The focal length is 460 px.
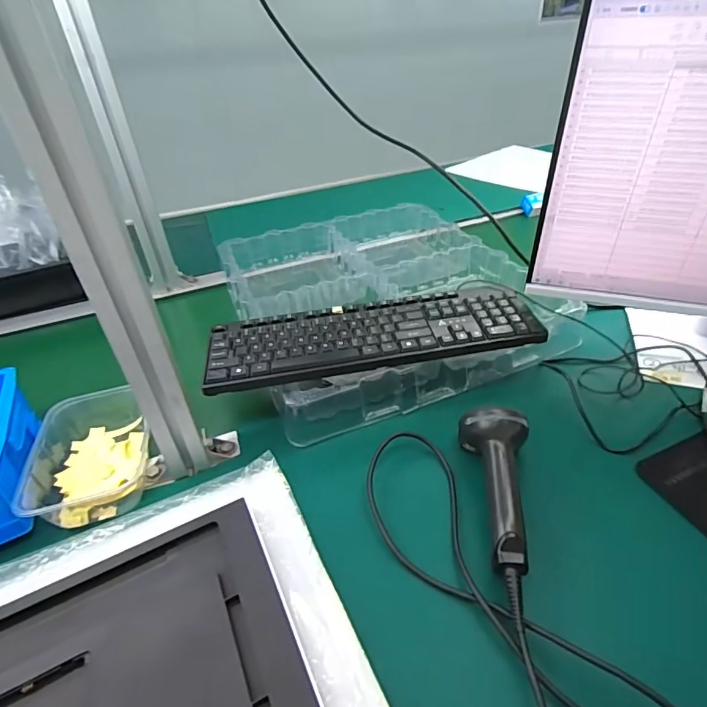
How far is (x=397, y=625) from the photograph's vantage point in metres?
0.370

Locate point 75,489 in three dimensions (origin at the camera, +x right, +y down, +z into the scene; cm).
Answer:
(-28.0, 13.7, 47.8)

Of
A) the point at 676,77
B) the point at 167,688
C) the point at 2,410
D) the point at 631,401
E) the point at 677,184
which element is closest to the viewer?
the point at 167,688

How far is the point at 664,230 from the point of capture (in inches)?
18.42

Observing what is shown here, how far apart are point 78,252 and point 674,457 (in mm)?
596

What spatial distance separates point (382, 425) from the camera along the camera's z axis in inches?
21.33

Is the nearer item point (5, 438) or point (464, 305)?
point (5, 438)

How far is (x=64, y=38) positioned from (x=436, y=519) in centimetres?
75.2

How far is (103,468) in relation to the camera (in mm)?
504

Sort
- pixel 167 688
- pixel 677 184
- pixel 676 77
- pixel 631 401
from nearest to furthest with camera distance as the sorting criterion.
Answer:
pixel 167 688 → pixel 676 77 → pixel 677 184 → pixel 631 401

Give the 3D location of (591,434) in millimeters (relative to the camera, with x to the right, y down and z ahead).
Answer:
(268, 90, 506)

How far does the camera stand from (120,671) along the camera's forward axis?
341mm

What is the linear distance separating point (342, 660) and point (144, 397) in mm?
278

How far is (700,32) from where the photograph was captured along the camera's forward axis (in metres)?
0.359

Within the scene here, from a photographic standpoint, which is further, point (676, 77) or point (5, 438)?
point (5, 438)

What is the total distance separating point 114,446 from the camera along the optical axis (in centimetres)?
53.1

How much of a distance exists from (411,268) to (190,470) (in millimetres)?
461

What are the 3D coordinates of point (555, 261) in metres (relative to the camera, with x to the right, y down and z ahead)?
(0.242, -0.111, 0.533)

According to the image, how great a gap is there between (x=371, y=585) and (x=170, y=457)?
241 mm

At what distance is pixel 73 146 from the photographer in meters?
0.309

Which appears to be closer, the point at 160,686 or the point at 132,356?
the point at 160,686

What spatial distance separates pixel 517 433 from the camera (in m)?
0.449

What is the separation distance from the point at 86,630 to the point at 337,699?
19.8 cm
